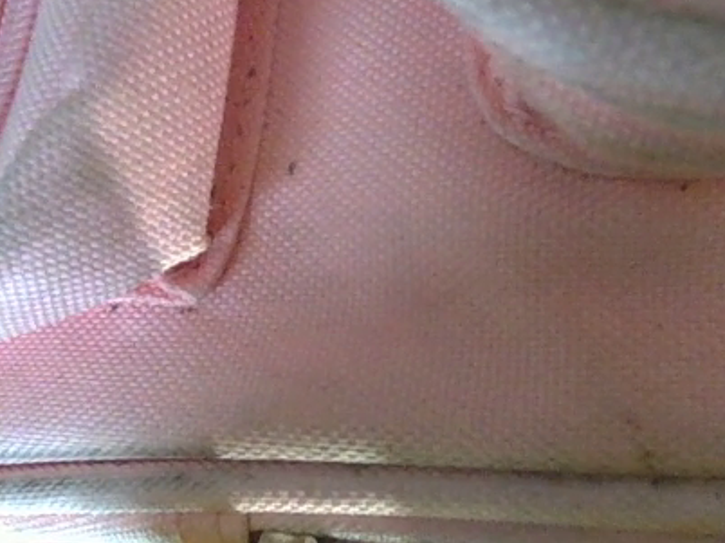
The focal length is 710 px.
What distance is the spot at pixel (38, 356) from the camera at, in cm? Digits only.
8.5
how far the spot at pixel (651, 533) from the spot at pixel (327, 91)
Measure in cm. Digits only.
5.5
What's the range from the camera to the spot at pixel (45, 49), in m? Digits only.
0.080
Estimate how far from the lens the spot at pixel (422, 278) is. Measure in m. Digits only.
0.072
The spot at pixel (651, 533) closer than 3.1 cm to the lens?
No
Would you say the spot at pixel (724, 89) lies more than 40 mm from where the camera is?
Yes
